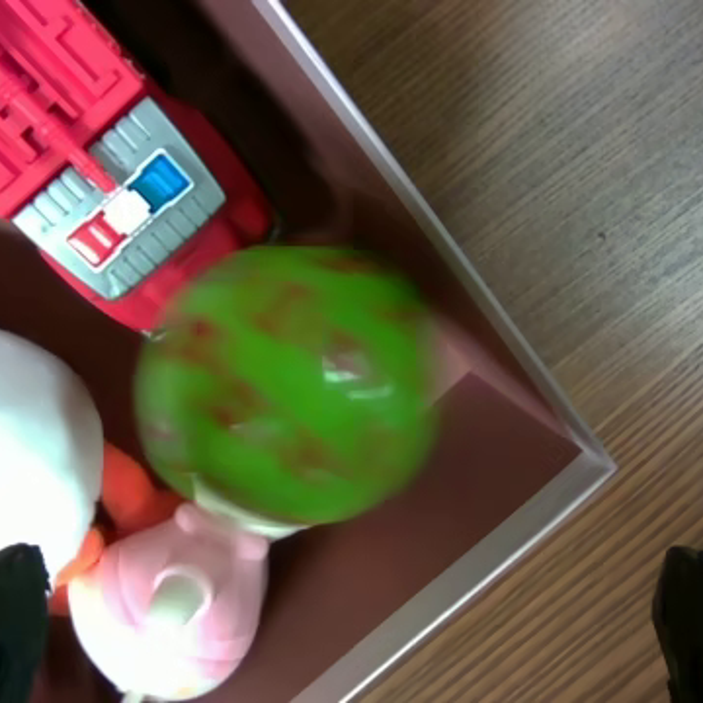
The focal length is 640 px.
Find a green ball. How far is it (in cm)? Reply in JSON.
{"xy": [286, 364], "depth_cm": 13.5}
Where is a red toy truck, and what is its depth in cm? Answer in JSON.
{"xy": [4, 84], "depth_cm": 12.6}
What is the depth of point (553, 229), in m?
0.240
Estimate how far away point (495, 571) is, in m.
0.162
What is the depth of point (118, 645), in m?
0.176
